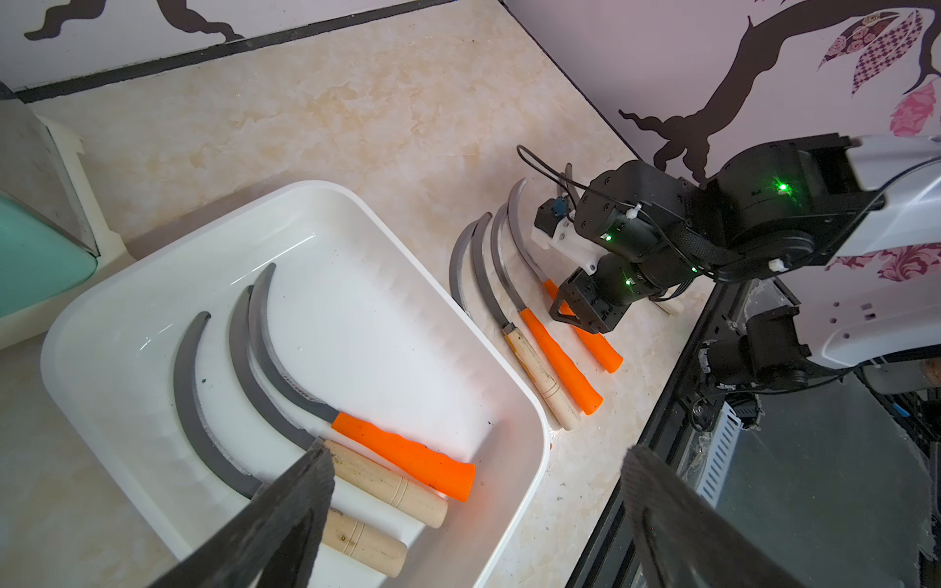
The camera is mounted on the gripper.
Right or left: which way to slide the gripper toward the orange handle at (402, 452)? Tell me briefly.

Left, judging by the image.

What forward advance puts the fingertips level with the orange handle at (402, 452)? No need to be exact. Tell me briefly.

Approximately 15 cm.

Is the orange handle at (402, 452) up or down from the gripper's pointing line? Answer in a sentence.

Shift down.

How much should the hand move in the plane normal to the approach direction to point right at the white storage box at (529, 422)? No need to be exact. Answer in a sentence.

Go 6 cm right and 18 cm down.

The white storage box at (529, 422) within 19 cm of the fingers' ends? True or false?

false

